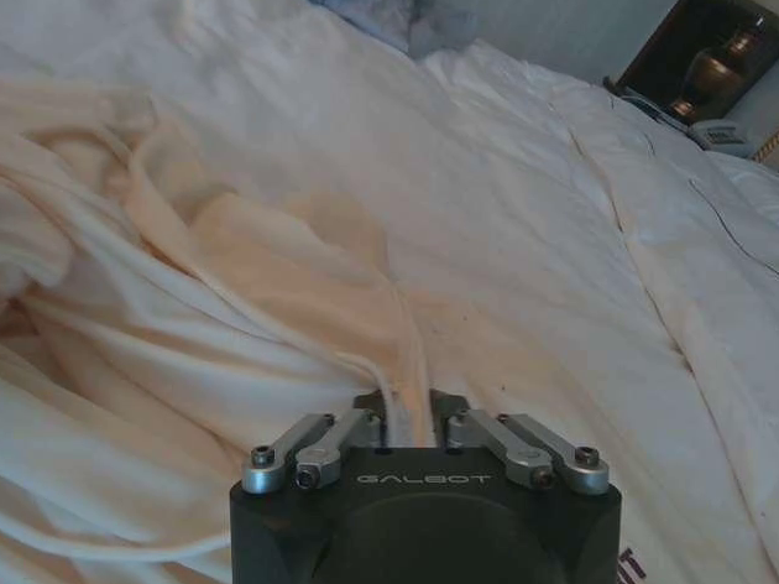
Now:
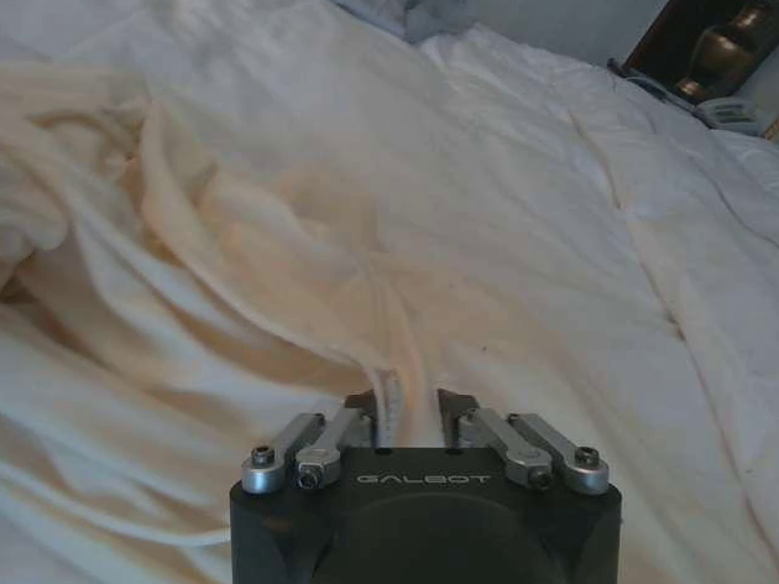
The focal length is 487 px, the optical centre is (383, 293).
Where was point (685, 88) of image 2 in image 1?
[679, 108]
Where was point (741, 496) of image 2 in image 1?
[755, 539]
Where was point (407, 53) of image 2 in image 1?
[412, 70]
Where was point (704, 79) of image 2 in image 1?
[696, 100]
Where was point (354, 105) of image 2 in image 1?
[360, 123]
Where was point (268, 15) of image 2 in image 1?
[274, 27]
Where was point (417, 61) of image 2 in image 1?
[421, 77]
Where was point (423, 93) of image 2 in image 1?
[428, 110]
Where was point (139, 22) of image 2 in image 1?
[143, 33]
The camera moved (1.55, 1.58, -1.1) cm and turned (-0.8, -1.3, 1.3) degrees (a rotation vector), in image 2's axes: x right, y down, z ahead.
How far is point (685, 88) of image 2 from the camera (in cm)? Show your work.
In image 1: (679, 108)
Lens distortion: small
With the camera's turn undone = (679, 108) rotated by (0.8, 1.3, -1.3) degrees = (692, 91)
Shift in x = 692 - 685 = 7 px, too small to triangulate
Depth by eye: about 203.1 cm
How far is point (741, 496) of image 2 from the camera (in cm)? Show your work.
In image 1: (755, 539)
Lens distortion: small
With the camera's turn undone = (755, 539) rotated by (0.8, 1.3, -1.3) degrees = (776, 526)
Shift in x = 776 - 741 = 35 px
Pixels from centre = 776 - 383 = 393 px
Depth = (focal length * move right - pixels from centre * move ahead) / shift = (487 * 1.55 - 393 * (-1.1)) / 35 = (754.85 - (-432.3)) / 35 = 1187.15 / 35 = 33.9 cm
